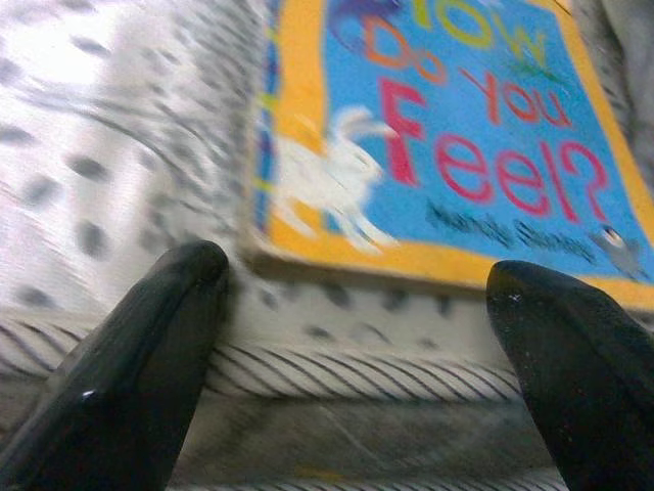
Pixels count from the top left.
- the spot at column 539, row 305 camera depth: 80 mm.
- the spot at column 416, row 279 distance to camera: 109 mm.
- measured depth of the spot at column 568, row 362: 71 mm.
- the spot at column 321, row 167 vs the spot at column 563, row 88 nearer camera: The spot at column 321, row 167.
